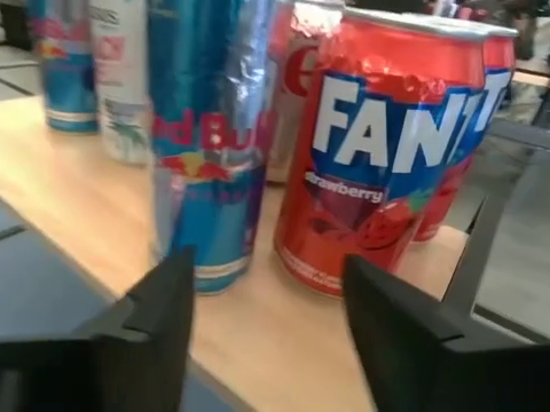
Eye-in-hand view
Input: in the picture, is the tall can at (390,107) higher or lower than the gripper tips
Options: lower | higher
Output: higher
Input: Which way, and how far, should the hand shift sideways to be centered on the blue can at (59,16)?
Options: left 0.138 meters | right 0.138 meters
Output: left 0.138 meters
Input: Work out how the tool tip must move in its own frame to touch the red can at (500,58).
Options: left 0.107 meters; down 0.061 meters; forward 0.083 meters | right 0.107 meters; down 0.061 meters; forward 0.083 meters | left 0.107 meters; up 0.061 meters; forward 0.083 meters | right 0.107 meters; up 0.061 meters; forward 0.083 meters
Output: right 0.107 meters; up 0.061 meters; forward 0.083 meters
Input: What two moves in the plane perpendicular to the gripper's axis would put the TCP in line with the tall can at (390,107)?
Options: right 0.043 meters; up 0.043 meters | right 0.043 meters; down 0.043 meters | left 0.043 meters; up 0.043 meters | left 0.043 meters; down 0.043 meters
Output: right 0.043 meters; up 0.043 meters
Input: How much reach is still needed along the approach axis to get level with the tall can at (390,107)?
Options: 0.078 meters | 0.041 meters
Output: 0.041 meters
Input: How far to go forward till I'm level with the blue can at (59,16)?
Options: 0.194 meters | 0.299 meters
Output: 0.194 meters
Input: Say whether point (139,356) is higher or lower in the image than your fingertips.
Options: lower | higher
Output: lower
